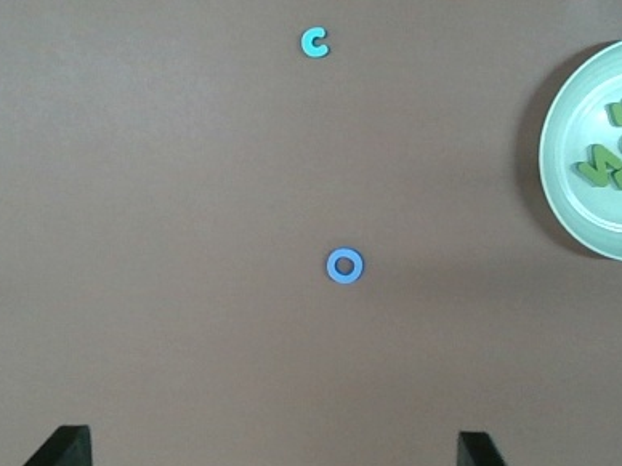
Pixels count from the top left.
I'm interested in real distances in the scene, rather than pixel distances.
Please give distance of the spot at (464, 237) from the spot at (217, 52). The segment joining the spot at (464, 237) and the spot at (217, 52) has a length of 27.9 centimetres.
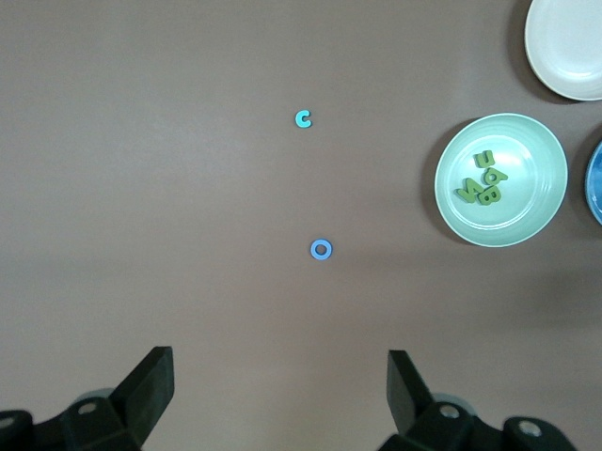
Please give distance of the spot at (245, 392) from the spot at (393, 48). The segment joining the spot at (245, 392) and the spot at (393, 48) has a length of 60.0 centimetres.
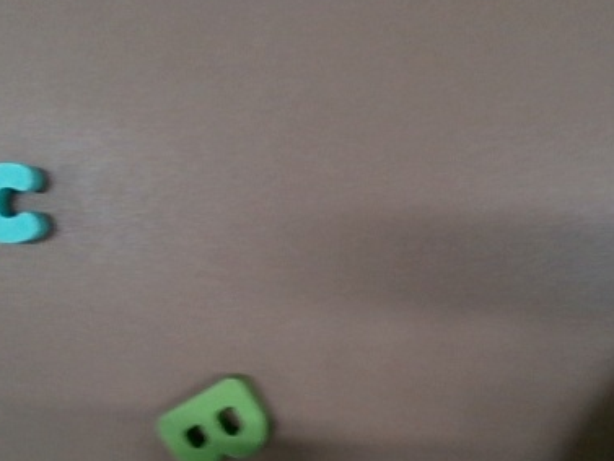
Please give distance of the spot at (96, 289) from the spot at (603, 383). The segment joining the spot at (96, 289) and the spot at (603, 383) has a length of 16.8 centimetres.
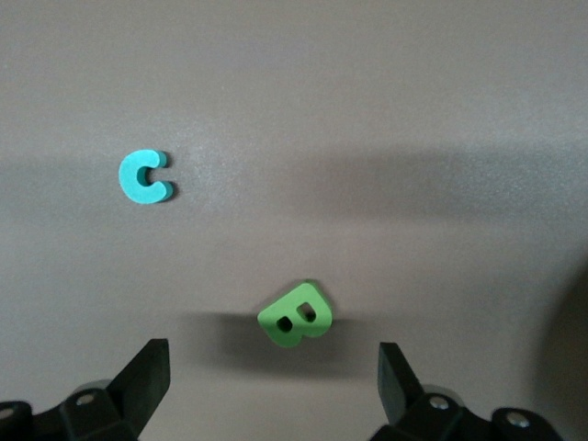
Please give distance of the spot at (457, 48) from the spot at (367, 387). The segment joining the spot at (457, 48) and the spot at (367, 387) has a length of 15.9 centimetres.
